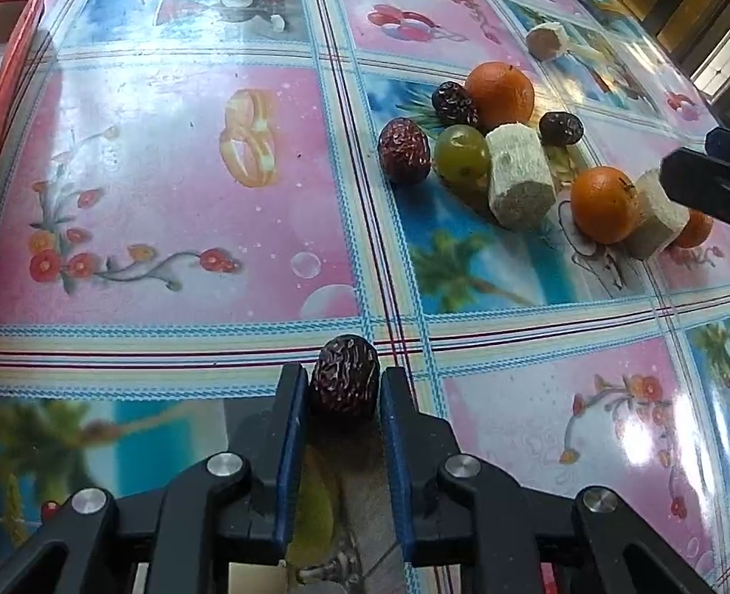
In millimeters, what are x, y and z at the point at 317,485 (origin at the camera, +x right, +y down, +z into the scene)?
(-13, 53, 119)

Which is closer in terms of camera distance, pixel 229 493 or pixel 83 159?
pixel 229 493

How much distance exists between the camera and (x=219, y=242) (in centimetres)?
14.2

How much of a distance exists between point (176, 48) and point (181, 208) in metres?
0.095

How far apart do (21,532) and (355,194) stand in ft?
0.524

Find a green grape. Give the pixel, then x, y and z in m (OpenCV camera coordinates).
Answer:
[462,151], at (0.039, -0.057, 0.171)

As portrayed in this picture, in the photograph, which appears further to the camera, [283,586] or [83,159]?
[83,159]

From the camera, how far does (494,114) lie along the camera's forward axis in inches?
7.60

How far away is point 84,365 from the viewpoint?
0.112m

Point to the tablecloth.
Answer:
[173,176]

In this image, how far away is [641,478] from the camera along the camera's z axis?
5.90 inches

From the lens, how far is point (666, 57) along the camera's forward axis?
14.65 inches

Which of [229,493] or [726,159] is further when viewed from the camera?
[726,159]

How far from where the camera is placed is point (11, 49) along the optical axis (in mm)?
113

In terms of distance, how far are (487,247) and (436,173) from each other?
3.9cm

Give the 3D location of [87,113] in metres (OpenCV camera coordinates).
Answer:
(-0.112, -0.072, 0.147)

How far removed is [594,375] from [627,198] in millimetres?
79

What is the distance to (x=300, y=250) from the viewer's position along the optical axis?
14.9 cm

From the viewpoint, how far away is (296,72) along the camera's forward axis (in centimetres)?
18.7
